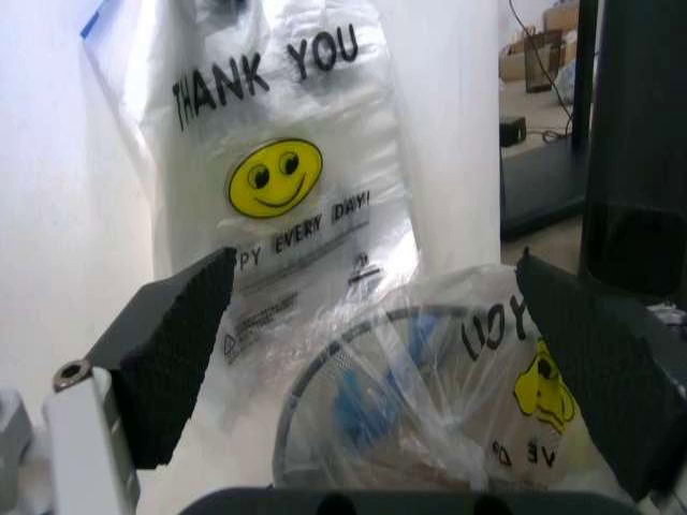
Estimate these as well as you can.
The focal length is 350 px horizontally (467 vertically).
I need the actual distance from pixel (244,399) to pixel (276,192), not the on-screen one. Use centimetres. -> 19
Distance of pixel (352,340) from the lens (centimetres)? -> 35
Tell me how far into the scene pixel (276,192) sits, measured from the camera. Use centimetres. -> 39
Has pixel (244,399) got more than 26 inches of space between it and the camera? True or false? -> False.
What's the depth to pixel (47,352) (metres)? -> 0.33
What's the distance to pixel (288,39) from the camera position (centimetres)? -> 36
